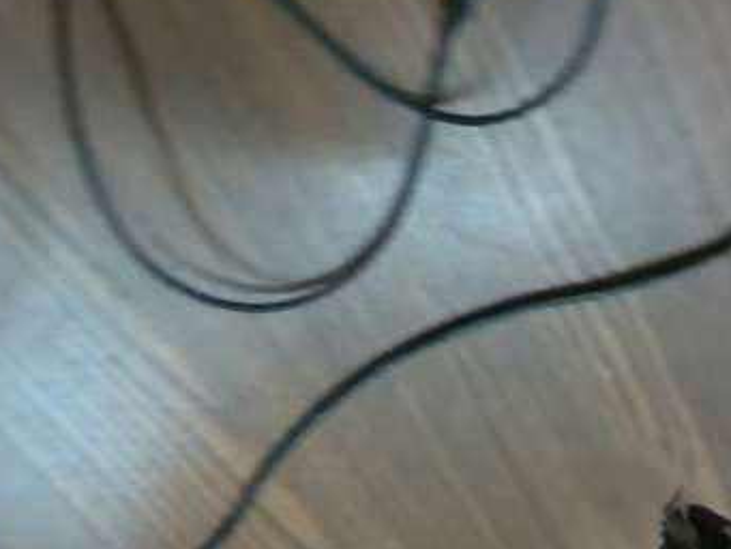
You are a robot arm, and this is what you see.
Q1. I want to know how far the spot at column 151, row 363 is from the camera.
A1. Approximately 10.6 in.

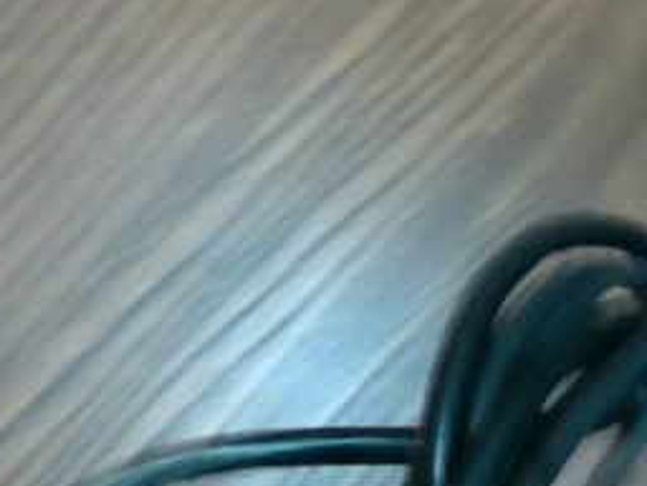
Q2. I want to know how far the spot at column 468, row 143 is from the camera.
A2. Approximately 9.8 in.

